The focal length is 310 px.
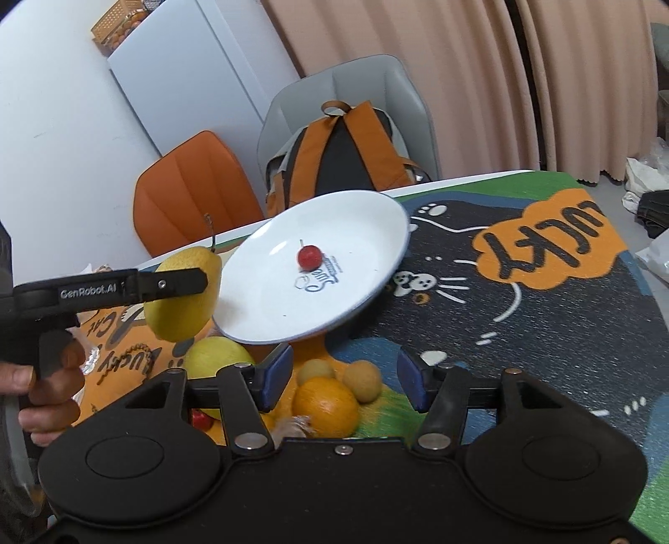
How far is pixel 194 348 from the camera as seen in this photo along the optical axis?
0.221m

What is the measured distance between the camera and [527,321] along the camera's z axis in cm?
19.4

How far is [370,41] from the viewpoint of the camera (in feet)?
3.485

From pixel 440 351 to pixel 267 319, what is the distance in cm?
16.3

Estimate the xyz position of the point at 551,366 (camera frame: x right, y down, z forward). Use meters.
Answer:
(0.135, 0.059, 0.163)

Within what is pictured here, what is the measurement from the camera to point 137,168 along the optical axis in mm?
991

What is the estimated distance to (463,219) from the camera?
0.301 meters

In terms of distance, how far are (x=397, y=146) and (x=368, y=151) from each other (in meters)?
0.060

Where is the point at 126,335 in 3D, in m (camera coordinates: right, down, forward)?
(-0.353, 0.097, 0.412)

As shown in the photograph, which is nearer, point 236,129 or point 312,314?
point 312,314

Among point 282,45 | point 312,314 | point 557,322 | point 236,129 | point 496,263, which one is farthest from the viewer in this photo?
point 282,45

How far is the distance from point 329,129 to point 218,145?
19.33 inches

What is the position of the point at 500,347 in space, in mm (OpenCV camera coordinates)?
(107, 49, 191)

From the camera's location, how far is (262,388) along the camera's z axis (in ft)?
0.309

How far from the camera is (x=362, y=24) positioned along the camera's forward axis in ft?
3.307

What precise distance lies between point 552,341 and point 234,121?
110.3cm

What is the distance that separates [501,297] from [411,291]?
7.7cm

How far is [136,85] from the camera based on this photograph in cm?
84.2

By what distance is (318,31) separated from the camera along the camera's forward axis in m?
1.055

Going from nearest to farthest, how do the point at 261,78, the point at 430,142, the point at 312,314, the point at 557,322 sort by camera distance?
the point at 557,322 < the point at 312,314 < the point at 430,142 < the point at 261,78

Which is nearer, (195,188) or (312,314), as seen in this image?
(312,314)

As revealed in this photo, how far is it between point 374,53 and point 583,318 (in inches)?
53.67

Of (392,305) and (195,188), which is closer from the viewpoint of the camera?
(392,305)
